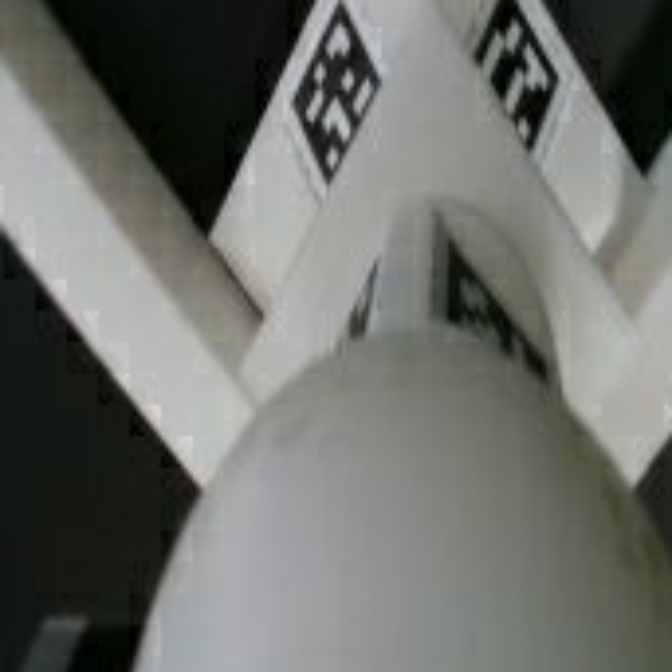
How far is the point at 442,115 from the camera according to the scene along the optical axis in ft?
0.354

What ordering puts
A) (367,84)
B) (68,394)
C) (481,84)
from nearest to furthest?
(481,84) < (367,84) < (68,394)

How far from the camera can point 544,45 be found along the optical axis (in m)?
0.153

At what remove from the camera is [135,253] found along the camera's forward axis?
153 millimetres

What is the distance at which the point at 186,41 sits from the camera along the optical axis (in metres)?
0.171

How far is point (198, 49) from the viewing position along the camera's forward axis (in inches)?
6.76

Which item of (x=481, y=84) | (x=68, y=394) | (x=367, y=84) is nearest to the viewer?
(x=481, y=84)

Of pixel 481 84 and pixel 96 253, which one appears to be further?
pixel 96 253

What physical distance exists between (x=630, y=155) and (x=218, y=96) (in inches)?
4.50

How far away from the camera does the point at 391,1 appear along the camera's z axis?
14.8 cm

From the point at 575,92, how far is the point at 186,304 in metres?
0.103

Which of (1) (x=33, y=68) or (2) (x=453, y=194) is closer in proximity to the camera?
(2) (x=453, y=194)

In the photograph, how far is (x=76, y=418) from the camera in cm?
19.9

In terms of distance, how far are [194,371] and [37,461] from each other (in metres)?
0.078

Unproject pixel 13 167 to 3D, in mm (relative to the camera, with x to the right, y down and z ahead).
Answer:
(-76, -23, 151)

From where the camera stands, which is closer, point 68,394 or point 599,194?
point 599,194

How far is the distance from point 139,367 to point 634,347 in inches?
4.50

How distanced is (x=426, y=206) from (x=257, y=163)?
0.070 metres

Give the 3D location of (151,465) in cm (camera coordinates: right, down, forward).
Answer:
(-5.9, 2.3, 20.1)

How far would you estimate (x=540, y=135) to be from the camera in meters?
0.151

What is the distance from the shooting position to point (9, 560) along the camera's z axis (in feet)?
0.696

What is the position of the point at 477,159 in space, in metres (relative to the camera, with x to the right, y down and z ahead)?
(0.025, -0.018, 0.109)
